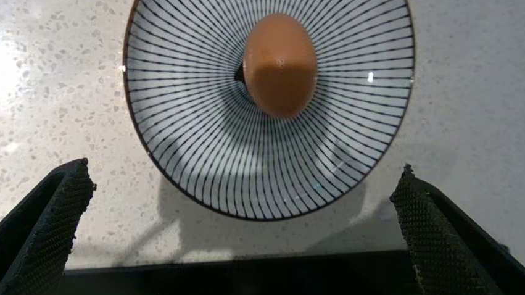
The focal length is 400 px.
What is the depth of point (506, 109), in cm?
27.9
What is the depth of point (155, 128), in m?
0.229
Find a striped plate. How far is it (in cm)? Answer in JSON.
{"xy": [191, 137], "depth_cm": 23.7}
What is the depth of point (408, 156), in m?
0.276
